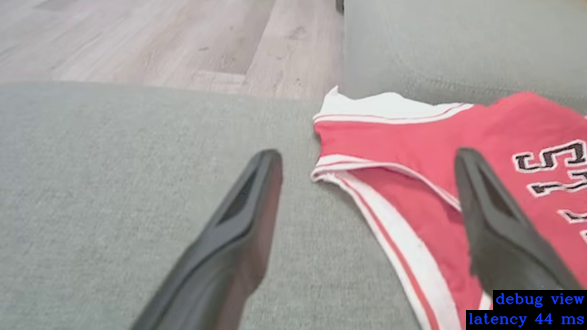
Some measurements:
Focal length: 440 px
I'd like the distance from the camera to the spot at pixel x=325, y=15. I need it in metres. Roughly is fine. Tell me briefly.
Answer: About 1.66 metres.
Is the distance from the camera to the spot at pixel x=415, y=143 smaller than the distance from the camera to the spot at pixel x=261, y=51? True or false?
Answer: true
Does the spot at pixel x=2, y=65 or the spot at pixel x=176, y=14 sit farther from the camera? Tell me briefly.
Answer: The spot at pixel x=176, y=14 is the farther one.
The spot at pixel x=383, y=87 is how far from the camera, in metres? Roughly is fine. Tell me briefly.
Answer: Roughly 0.60 metres from the viewpoint.
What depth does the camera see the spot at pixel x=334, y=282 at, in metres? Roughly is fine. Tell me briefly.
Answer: 0.22 metres.
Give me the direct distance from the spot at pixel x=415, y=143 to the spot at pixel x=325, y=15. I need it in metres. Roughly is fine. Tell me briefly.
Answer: Estimated: 1.44 metres.
